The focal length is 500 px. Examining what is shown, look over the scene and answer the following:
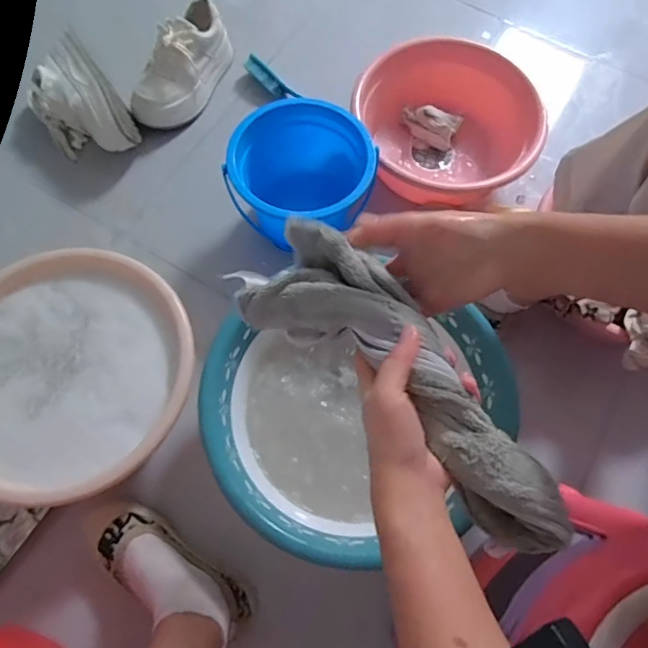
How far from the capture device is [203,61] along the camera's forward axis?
863 millimetres

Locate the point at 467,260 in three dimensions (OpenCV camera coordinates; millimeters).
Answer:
(105, -46, 367)

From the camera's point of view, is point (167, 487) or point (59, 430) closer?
point (59, 430)

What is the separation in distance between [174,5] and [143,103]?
124.7cm

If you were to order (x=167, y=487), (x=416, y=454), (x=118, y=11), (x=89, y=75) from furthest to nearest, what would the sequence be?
(x=118, y=11) > (x=89, y=75) > (x=167, y=487) > (x=416, y=454)

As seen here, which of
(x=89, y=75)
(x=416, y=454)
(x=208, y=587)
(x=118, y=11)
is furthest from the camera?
(x=118, y=11)

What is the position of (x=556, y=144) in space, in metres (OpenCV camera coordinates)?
(0.413, -0.318, 0.891)

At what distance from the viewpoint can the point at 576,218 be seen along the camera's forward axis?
34.2 centimetres

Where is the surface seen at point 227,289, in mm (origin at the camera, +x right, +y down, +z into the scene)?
(-150, -55, 782)

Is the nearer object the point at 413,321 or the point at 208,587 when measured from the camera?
the point at 413,321

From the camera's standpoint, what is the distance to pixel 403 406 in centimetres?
33.2

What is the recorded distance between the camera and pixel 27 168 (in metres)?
0.849

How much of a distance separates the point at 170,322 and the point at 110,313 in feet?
0.270

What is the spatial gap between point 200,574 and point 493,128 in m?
0.832

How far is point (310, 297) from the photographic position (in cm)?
39.3

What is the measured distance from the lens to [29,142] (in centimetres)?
86.5

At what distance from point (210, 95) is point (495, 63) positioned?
49.1cm

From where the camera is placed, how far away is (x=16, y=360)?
649 mm

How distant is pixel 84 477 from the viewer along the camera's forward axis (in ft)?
1.923

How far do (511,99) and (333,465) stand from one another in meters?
0.676

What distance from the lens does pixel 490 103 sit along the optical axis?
0.861 meters

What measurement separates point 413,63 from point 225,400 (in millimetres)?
630
